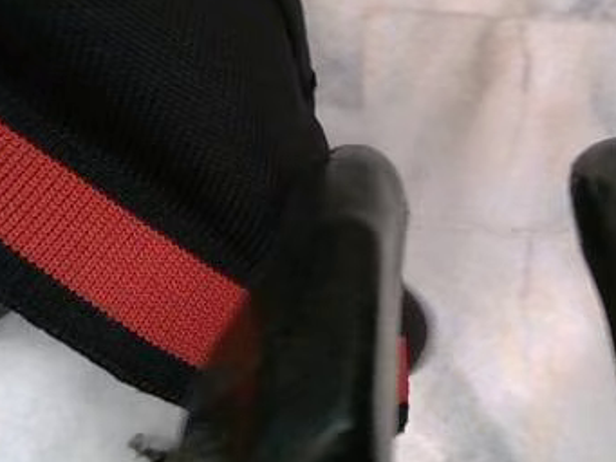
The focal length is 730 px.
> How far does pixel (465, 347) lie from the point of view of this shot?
0.754m
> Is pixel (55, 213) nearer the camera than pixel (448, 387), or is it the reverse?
Pixel (55, 213)
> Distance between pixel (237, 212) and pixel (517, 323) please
0.688m
